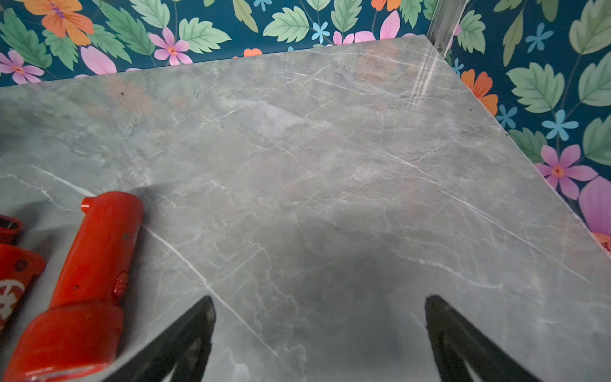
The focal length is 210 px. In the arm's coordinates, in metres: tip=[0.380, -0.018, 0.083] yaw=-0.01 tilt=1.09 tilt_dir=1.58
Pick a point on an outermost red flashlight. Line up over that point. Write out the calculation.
Outermost red flashlight: pixel (89, 264)
Spot straight below the gripper: (321, 325)
Gap right in the image ≈ -0.164 m
Gap up in the image ≈ 0.031 m
Image right, in the arm's axes = (cos(yaw), sin(yaw)) = (cos(-0.01), sin(-0.01)) = (1.000, -0.010)
Image up, in the arm's axes = (-sin(yaw), cos(yaw)) = (0.010, 1.000)
Move = gap right · image right + gap up · image up = -0.164 · (1.000, -0.010) + 0.031 · (0.010, 1.000) = (-0.164, 0.033) m
Goal = tip + move = (0.380, -0.018) + (-0.164, 0.033) = (0.216, 0.015) m
Distance to move = √((-0.164)² + 0.033²) = 0.167 m
Lined up before the move (within 0.02 m)? 0.167 ≥ 0.02, so no
